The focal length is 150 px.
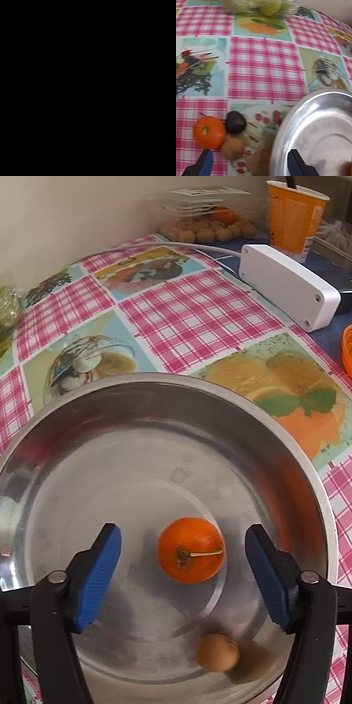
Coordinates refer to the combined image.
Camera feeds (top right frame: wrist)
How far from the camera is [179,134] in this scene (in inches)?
6.22

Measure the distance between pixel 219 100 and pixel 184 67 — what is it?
0.082 metres

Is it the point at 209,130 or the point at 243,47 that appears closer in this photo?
the point at 209,130

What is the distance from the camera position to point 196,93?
191mm

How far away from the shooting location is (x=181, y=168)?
0.138m

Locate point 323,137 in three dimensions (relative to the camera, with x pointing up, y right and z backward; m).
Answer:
(-0.070, 0.089, -0.203)

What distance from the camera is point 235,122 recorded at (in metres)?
0.166

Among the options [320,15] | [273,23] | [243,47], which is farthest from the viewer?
[320,15]

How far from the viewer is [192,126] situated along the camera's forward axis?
16.8 cm

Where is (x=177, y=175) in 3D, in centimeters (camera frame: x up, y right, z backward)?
(-9.9, -10.0, -13.2)

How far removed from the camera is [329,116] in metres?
0.221

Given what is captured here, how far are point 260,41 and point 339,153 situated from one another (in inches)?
9.14

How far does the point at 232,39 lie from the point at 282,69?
0.102 meters

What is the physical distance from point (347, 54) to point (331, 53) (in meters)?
0.062

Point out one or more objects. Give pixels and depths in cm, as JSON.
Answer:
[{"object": "kiwi", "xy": [233, 148], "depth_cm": 14.7}]

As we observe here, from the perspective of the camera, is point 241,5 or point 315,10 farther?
point 315,10

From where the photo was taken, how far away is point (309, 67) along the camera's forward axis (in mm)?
268

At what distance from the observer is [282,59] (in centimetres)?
25.8
